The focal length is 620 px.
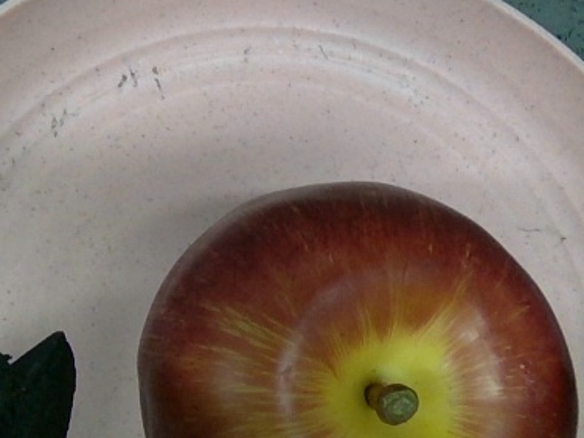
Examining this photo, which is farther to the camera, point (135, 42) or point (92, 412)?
point (135, 42)

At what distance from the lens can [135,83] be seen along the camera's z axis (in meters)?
0.175

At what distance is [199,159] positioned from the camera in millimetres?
175

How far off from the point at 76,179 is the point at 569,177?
13.9 cm

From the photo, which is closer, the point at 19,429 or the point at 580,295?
the point at 19,429

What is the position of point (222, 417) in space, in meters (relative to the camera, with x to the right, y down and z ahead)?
(-0.010, 0.029, 0.088)

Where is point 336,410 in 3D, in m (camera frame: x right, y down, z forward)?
(0.006, 0.028, 0.090)

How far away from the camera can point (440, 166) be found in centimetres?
18.5

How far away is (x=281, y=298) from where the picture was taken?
0.093 m

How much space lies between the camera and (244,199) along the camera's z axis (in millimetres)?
174

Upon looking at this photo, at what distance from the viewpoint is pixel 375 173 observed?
18.2 cm

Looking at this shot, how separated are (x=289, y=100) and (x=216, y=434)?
0.117m

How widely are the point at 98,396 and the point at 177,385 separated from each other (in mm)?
71

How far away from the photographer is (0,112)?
16.0 centimetres

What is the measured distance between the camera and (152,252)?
166 millimetres

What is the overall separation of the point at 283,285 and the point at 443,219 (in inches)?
1.20

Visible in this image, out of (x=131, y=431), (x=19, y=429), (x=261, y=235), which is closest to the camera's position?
(x=19, y=429)

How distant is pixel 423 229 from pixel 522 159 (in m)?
0.097

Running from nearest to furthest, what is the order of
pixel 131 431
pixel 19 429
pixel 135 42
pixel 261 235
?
pixel 19 429 < pixel 261 235 < pixel 131 431 < pixel 135 42

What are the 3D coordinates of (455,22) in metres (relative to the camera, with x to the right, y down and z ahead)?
(0.046, -0.055, 0.179)

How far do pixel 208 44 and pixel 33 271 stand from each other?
0.080 metres

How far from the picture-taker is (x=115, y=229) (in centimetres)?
16.6

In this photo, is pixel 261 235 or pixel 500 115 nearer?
pixel 261 235
